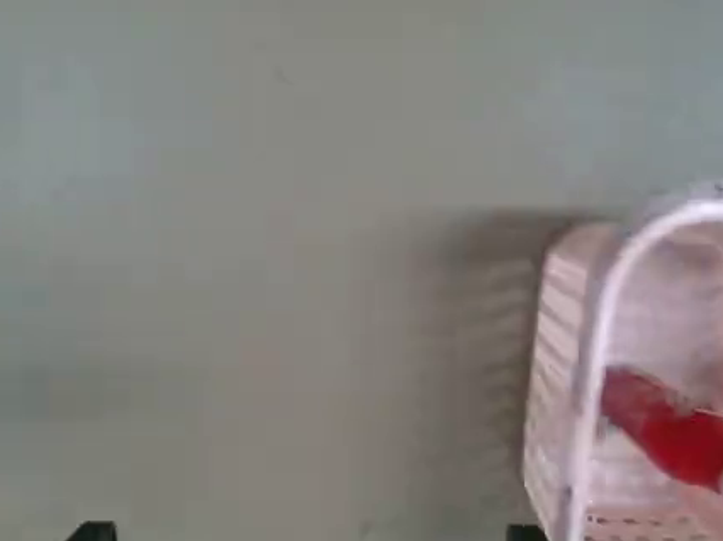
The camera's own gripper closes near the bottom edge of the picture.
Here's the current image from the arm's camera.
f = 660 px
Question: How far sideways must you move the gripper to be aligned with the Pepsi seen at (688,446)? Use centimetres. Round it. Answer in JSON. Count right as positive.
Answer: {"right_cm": 21}

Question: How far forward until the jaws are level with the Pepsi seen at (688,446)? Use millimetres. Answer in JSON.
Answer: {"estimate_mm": 248}

